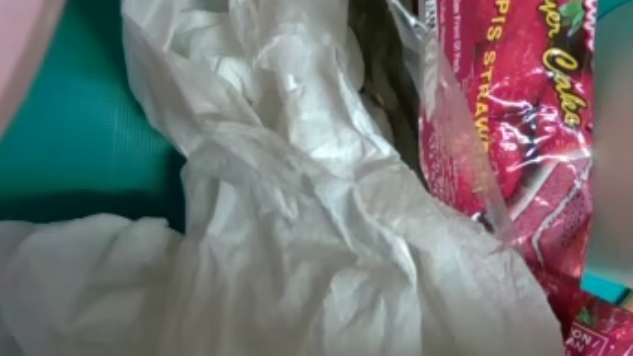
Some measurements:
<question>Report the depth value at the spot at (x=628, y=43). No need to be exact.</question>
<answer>13 centimeters.</answer>
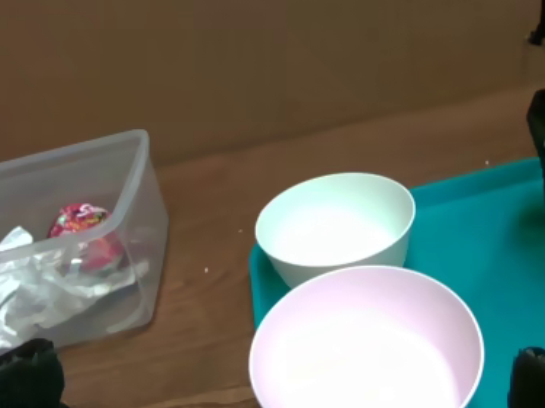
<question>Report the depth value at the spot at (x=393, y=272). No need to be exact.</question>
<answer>28 centimeters.</answer>
